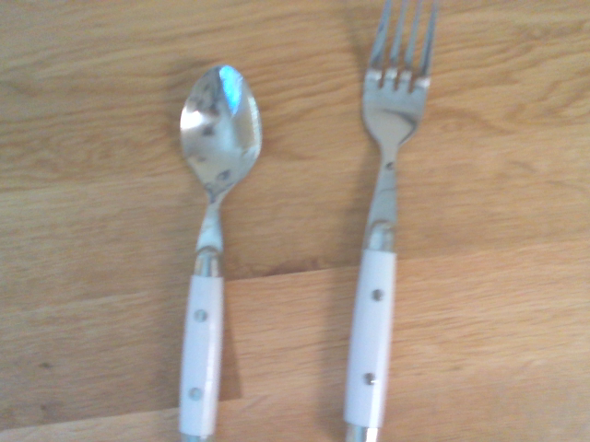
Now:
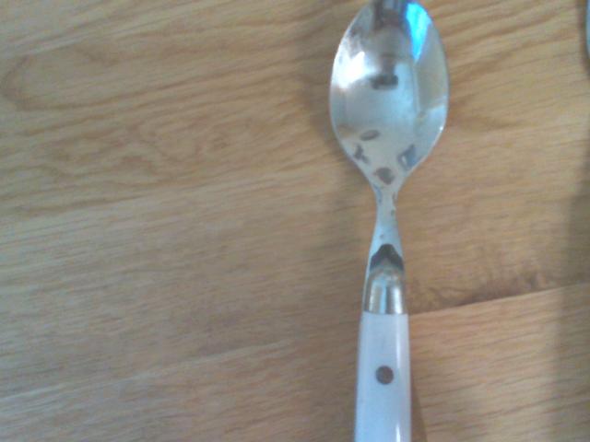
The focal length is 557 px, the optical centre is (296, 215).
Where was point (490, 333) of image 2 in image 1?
[282, 295]
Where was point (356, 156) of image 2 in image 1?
[198, 171]
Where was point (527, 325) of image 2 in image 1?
[307, 291]
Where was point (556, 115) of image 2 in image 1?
[338, 153]
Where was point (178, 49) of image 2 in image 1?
[81, 86]
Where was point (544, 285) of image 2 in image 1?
[323, 266]
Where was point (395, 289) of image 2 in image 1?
[214, 260]
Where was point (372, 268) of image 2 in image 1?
[200, 246]
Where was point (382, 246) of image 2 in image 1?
[208, 232]
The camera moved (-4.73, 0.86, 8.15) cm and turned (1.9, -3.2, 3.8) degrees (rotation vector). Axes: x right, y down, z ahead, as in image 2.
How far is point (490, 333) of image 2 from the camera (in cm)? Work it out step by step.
Same point in image 1: (282, 295)
Lens distortion: small
Corrected for the turn = (282, 295) rotated by (-1.9, 3.2, -3.8) degrees = (319, 314)
Disparity in x = 319 - 490 = -171 px
Pixels from centre = 319 - 296 = 23 px
Depth = (focal length × move right - pixels from centre × move ahead) / disparity = (557 × (-4.73) - 23 × 8.15) / (-171) = (-2634.61 - 187.45) / (-171) = -2822.06 / (-171) = 16.5 cm
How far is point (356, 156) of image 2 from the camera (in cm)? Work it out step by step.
Same point in image 1: (198, 171)
Lens distortion: small
Corrected for the turn = (198, 171) rotated by (-1.9, 3.2, -3.8) degrees = (228, 195)
Disparity in x = 228 - 356 = -128 px
Pixels from centre = 228 - 296 = -68 px
Depth = (focal length × move right - pixels from centre × move ahead) / disparity = (557 × (-4.73) - (-68) × 8.15) / (-128) = (-2634.61 - (-554.2)) / (-128) = -2080.41 / (-128) = 16.3 cm
